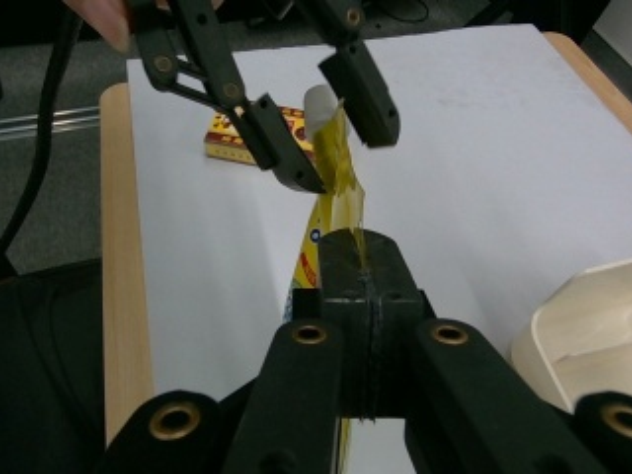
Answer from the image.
From the camera, how far is the surface at (269,255)? (in millimetres) 346
From the camera, how far is the surface at (68,392)? (in millimetres) 385
From the camera, how far is the surface at (540,287)? (in millimetres) 346
From the camera, how far is the surface at (372,352)? (in millimetres) 80
From the camera, how far is the surface at (287,22)? (in millimetres) 1564
From the camera, how far is the surface at (275,445)? (in millimetres) 49
What depth does the camera see the surface at (348,85) at? (in millimetres) 165
